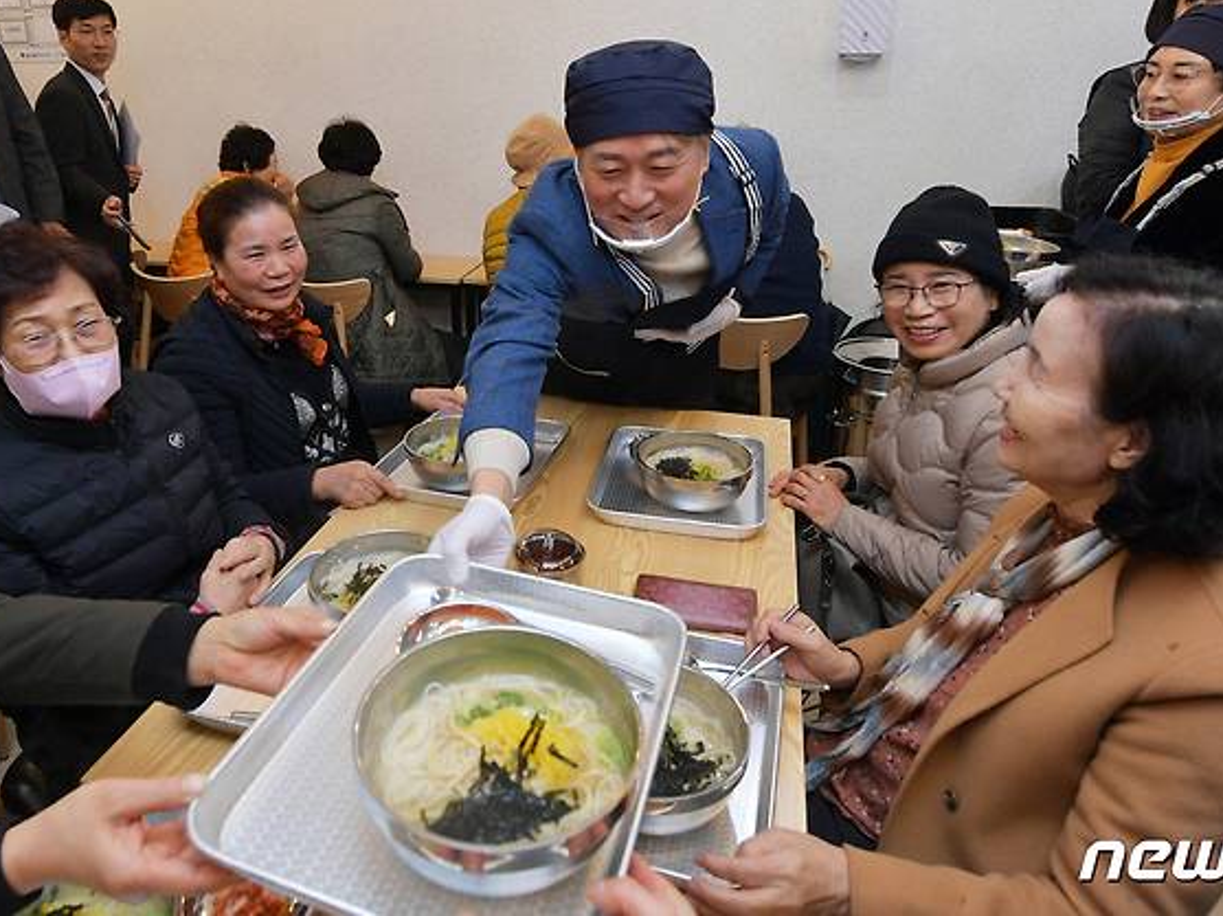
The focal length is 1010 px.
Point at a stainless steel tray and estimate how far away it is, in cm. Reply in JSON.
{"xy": [756, 776], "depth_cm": 105.2}
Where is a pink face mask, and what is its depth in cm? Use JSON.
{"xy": [66, 385], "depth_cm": 133.2}
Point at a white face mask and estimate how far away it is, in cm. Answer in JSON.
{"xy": [648, 236], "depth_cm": 155.8}
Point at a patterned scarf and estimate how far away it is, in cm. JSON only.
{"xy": [956, 638], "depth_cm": 121.2}
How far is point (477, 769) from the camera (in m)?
0.773
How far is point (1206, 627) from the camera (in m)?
0.923
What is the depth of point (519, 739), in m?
0.798
